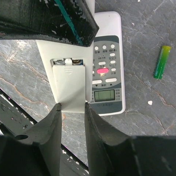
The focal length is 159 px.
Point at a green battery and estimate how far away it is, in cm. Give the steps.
Position in the image: (161, 62)
Edges: (156, 78), (166, 45)
Apparent size = √((166 − 156)² + (78 − 45)²) = 34 px
Physical size ≈ 4.3 cm
Distance from the camera = focal length × physical size ÷ apparent size = 159 × 4.3 ÷ 34 = 20.1 cm
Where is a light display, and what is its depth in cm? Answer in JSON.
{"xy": [104, 95], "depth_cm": 21.3}
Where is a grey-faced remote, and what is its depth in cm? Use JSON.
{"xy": [108, 73], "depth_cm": 20.3}
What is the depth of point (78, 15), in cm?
7.4
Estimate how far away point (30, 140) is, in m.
0.07
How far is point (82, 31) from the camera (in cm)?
8.1
